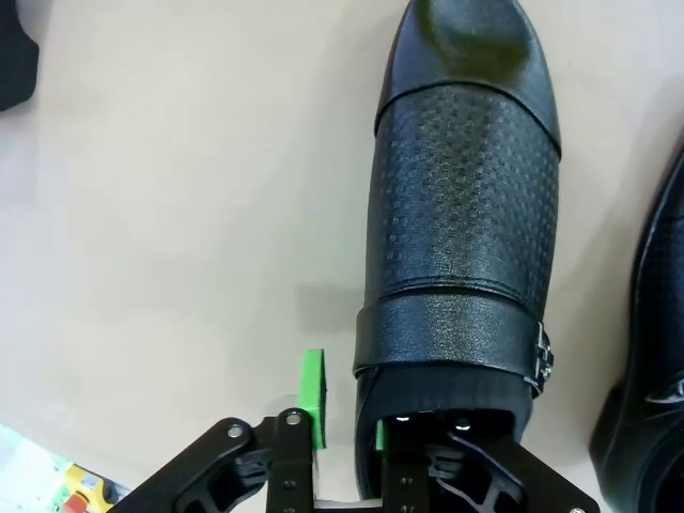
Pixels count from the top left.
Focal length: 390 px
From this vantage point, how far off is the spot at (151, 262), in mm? 213
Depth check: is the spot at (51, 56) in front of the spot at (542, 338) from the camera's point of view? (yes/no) no
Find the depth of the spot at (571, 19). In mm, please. 146
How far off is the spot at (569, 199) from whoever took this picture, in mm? 177
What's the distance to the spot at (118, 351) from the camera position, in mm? 239
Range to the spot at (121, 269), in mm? 217
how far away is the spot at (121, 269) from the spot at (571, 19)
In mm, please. 296
